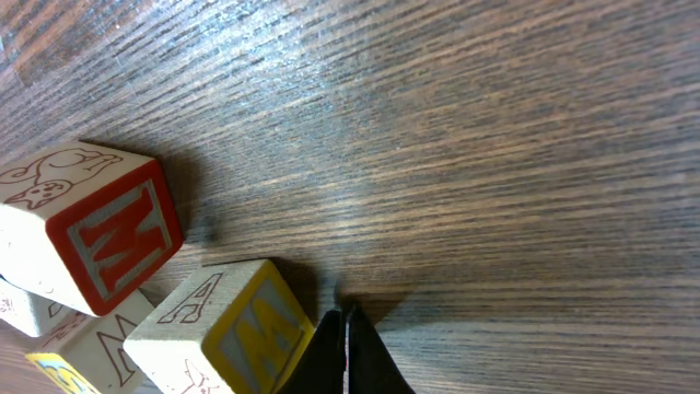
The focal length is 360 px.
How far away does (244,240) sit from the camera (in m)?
0.096

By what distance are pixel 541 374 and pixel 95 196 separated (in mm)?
111

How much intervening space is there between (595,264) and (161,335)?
91 mm

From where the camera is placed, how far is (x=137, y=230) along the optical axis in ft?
0.289

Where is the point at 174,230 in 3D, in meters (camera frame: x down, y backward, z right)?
(0.010, -0.100, -0.049)

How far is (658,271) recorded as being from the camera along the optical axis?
0.062 metres

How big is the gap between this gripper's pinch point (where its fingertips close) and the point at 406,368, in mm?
23

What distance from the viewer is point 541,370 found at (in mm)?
84

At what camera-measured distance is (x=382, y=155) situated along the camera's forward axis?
0.225ft

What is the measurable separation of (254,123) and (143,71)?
1.12 inches

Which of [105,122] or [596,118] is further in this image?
[105,122]

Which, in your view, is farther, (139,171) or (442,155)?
(139,171)

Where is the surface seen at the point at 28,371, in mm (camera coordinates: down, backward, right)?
(130, -260, -235)

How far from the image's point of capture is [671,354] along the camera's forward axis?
0.228 feet

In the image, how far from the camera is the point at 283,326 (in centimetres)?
9.4

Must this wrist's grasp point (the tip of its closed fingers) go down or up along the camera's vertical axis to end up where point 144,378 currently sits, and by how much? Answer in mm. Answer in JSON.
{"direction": "down", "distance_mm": 31}

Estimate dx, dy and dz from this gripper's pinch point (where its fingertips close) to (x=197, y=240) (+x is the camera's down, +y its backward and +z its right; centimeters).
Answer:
(-2.2, -0.8, -4.3)

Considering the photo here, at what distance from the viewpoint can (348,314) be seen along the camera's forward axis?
0.316ft

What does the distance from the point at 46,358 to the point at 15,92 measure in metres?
0.084

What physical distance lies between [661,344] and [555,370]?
0.022 meters

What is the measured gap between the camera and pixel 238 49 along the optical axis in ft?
0.221

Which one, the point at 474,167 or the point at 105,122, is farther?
the point at 105,122

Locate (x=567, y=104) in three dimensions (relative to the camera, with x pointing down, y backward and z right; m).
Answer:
(-0.014, -0.053, 0.033)

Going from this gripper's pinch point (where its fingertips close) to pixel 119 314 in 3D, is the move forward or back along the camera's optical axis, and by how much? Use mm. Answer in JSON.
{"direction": "forward", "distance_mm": 30}
